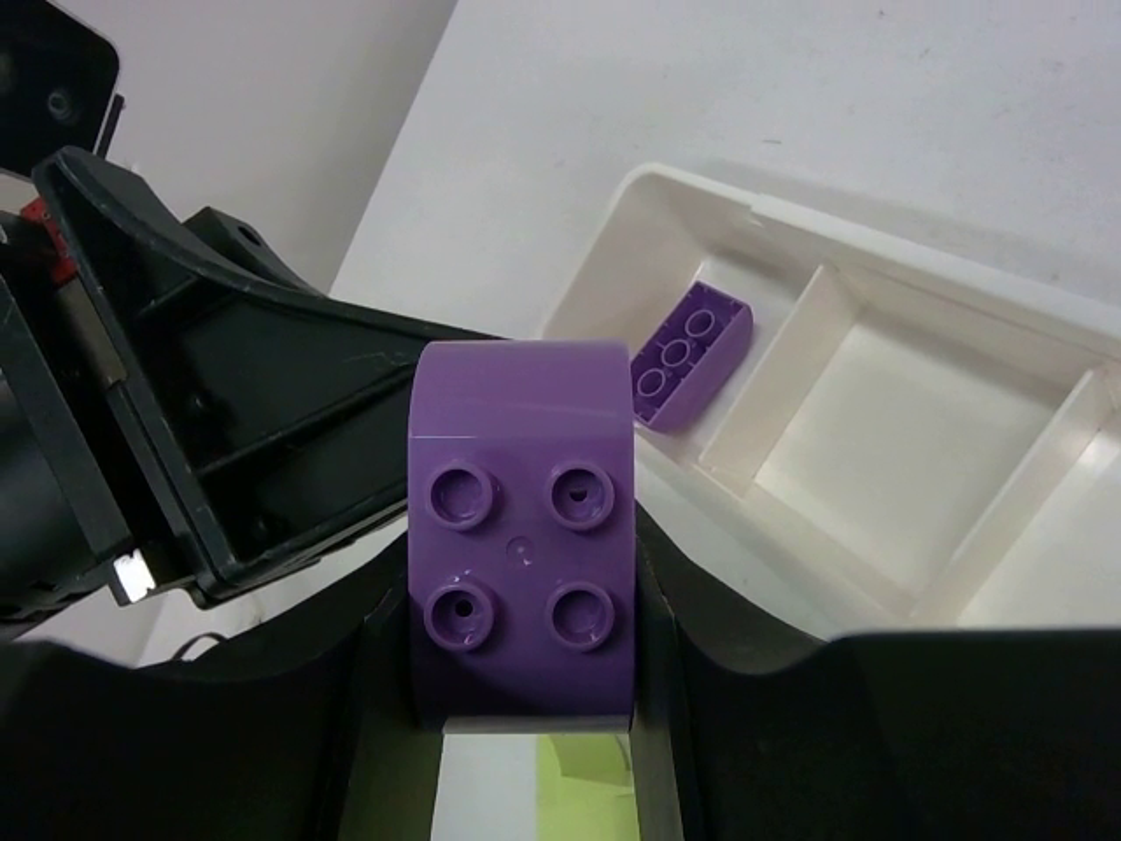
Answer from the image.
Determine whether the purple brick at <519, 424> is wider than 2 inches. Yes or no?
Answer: No
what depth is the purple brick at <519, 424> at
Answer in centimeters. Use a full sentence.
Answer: The camera is separated from the purple brick at <519, 424> by 9.4 centimeters.
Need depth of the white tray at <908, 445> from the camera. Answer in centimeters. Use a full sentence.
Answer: Measured from the camera, the white tray at <908, 445> is 23.4 centimeters away.
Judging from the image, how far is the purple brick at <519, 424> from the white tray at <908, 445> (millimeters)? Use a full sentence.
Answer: distance from the purple brick at <519, 424> to the white tray at <908, 445> is roughly 186 millimeters
